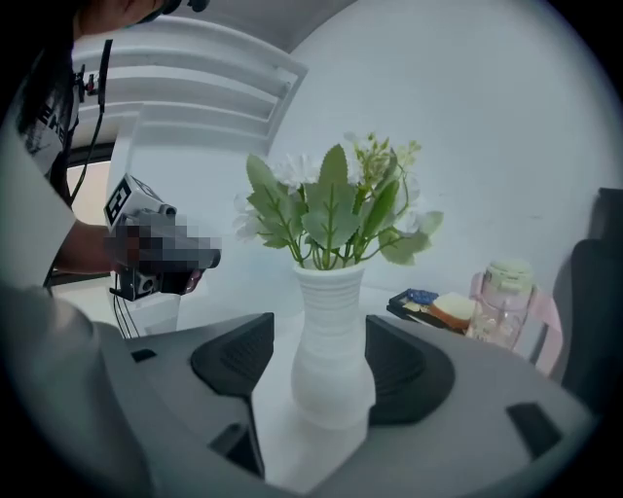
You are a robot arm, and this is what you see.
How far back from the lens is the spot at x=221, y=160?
0.787 metres
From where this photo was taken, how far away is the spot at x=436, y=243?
0.352 metres
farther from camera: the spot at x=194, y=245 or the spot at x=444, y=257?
the spot at x=444, y=257
